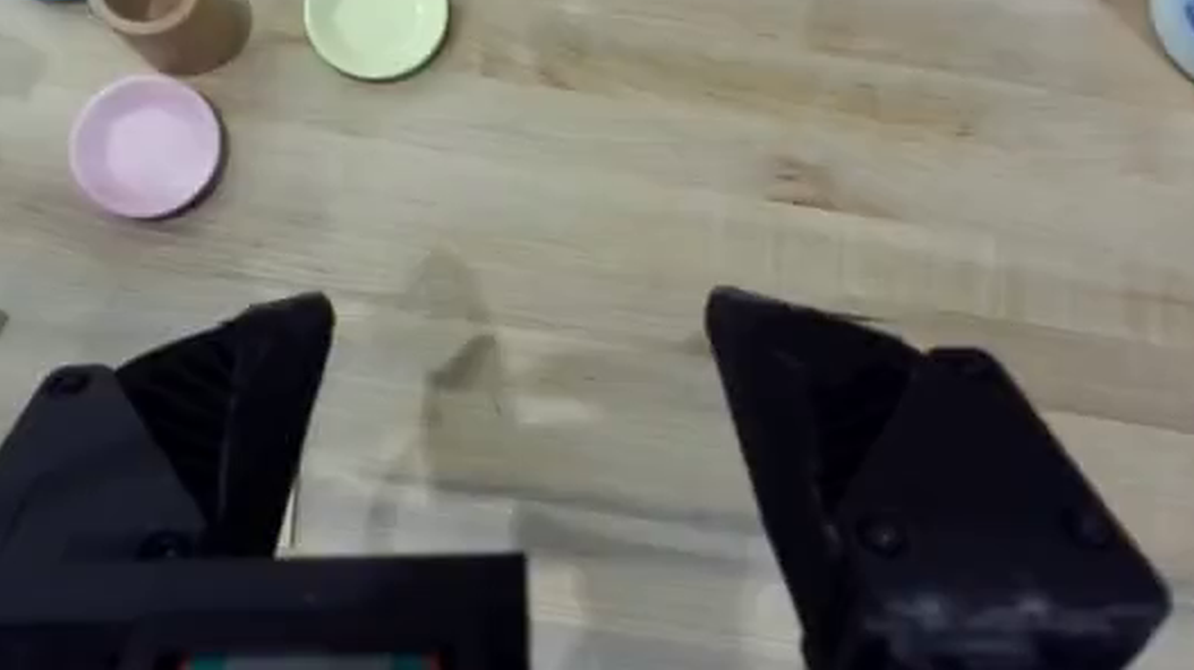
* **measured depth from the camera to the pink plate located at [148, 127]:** 45.2 centimetres
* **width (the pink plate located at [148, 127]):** 7.8 centimetres
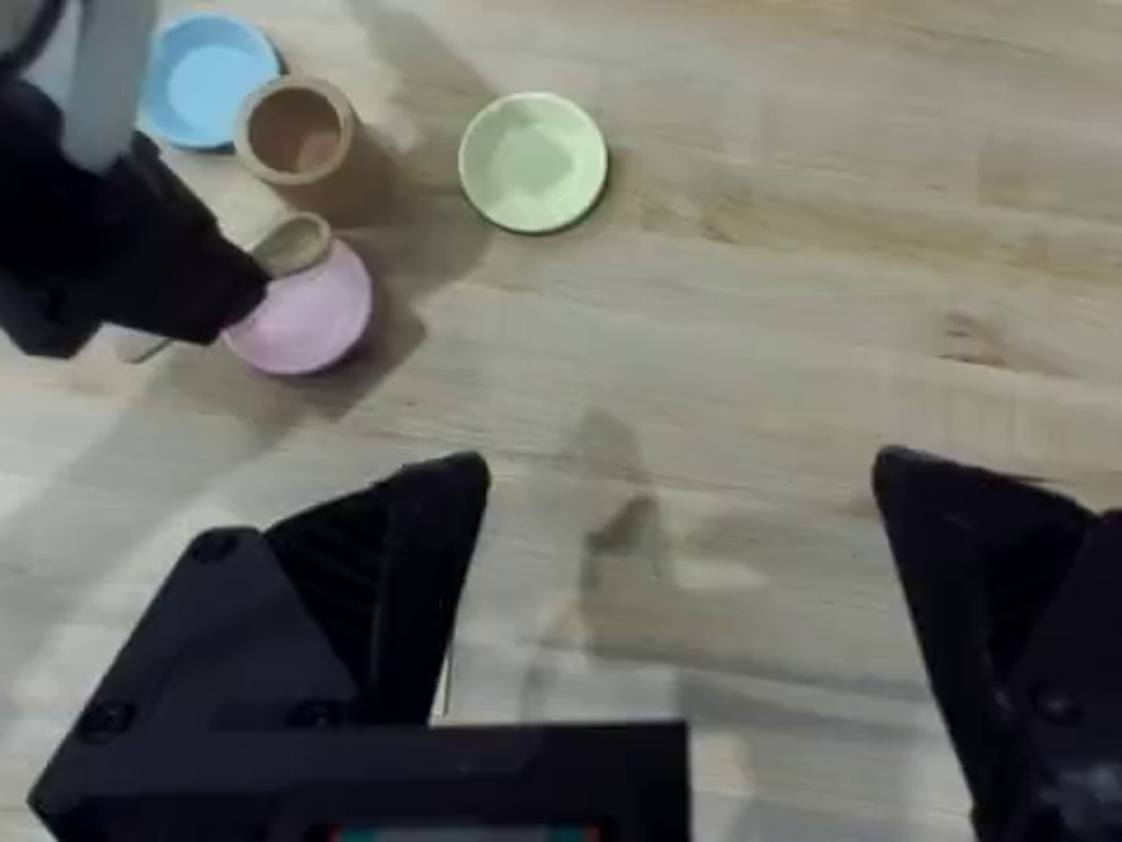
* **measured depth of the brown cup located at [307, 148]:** 45.0 centimetres
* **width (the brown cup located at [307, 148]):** 5.3 centimetres
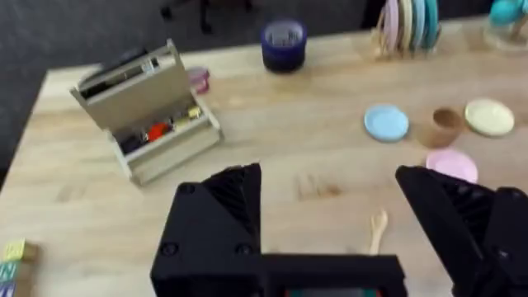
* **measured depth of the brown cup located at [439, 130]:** 49.2 centimetres
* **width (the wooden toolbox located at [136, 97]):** 17.6 centimetres
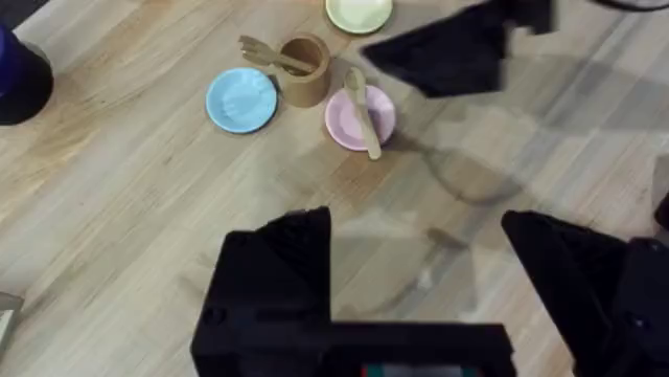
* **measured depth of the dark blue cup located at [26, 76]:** 40.7 centimetres
